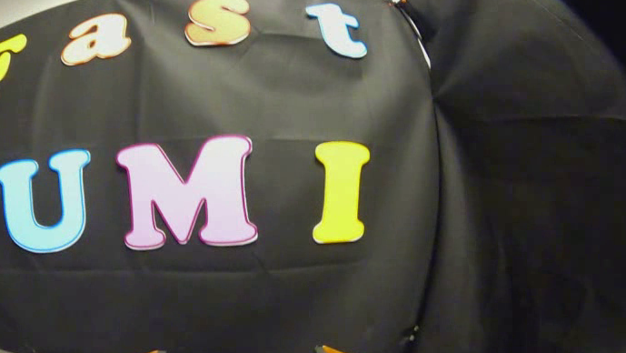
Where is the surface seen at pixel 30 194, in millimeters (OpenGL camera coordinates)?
(-765, -5, -550)

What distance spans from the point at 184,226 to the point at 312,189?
1.158 ft

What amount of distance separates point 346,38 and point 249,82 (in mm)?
384

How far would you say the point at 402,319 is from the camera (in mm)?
823

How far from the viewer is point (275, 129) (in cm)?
78.8

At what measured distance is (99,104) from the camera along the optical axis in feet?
2.12

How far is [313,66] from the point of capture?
0.84 m

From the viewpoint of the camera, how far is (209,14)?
758mm

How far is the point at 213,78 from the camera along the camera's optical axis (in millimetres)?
750

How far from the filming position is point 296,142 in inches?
31.52

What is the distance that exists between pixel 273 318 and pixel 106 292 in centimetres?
48.4

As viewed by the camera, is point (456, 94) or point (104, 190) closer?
point (104, 190)

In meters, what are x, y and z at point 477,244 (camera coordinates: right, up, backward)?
(0.489, -0.187, -0.752)

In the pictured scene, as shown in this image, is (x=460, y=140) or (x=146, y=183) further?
(x=460, y=140)

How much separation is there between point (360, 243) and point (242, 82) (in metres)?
0.61

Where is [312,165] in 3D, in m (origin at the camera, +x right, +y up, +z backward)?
(-0.001, 0.035, -0.807)

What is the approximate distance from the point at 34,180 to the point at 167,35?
2.037 feet

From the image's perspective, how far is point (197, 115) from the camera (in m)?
0.73

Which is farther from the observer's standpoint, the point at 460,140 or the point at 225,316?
the point at 460,140

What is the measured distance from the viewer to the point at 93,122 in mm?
637

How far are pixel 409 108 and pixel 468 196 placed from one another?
358mm
